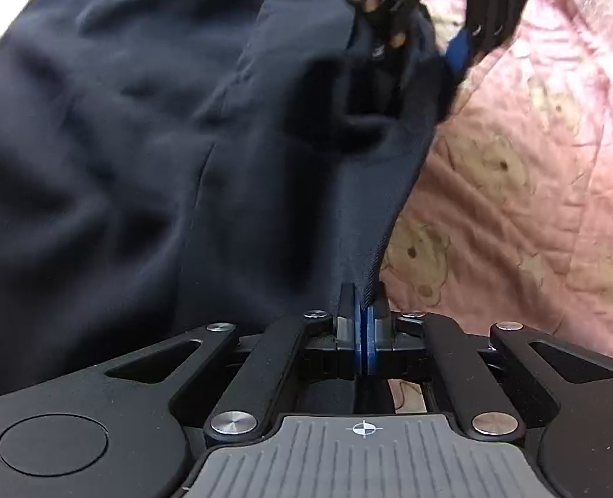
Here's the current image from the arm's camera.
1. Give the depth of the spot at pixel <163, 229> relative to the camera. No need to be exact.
~219 millimetres
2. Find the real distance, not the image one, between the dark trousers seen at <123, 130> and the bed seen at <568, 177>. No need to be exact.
~324 millimetres
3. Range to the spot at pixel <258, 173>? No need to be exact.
~231 millimetres
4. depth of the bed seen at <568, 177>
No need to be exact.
~304 millimetres
